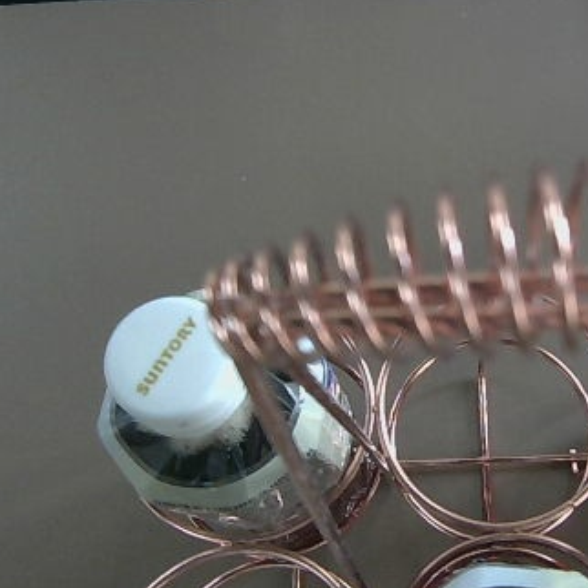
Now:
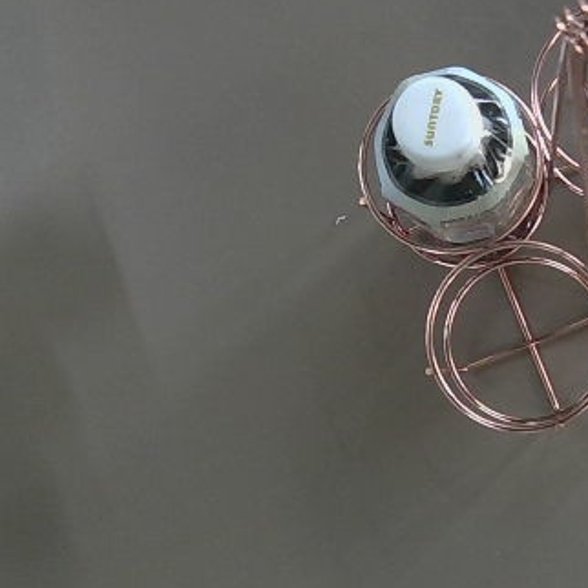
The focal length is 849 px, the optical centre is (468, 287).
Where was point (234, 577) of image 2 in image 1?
out of view
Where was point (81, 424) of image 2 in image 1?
out of view
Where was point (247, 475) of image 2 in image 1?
out of view
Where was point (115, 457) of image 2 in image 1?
out of view
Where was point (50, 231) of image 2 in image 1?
out of view
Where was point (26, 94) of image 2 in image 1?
out of view
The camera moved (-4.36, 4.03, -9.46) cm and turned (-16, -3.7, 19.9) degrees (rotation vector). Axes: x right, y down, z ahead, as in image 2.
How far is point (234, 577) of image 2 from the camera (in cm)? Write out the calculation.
In image 1: out of view, so can't triangulate
Depth by eye ~ 49.9 cm
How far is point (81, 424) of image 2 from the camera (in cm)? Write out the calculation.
In image 1: out of view, so can't triangulate
Depth by eye ~ 52.0 cm
